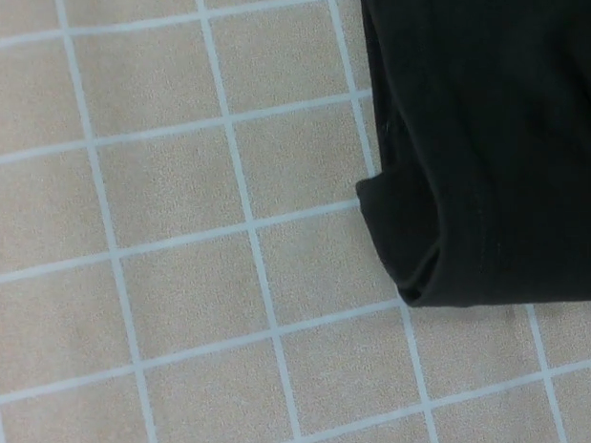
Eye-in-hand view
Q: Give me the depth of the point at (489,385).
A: 12.4 in
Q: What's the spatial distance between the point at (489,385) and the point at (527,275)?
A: 1.9 in
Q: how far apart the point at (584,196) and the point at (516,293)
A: 1.8 in
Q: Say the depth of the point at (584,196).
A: 12.1 in
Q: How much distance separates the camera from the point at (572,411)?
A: 12.5 in
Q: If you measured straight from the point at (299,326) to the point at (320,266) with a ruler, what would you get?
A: 0.9 in
